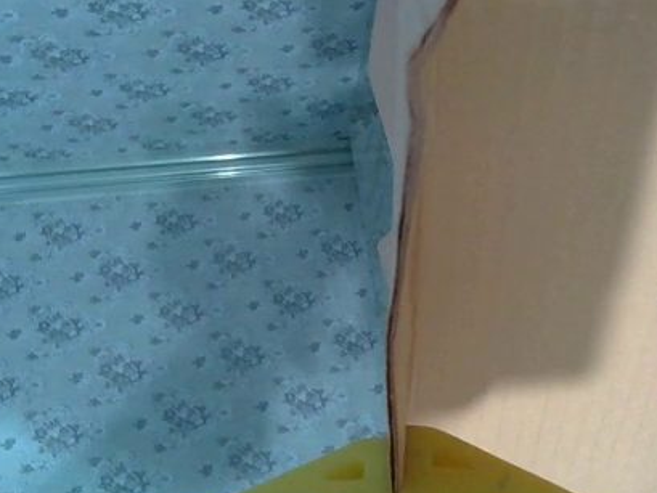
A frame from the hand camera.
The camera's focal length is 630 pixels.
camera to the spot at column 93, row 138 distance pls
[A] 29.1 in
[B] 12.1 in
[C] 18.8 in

A

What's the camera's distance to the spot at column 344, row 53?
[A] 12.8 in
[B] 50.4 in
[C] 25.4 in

C

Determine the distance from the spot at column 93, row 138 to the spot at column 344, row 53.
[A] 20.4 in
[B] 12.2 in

B

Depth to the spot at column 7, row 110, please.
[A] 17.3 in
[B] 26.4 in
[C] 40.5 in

B

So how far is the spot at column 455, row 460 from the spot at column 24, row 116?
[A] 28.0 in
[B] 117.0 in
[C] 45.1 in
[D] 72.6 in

A

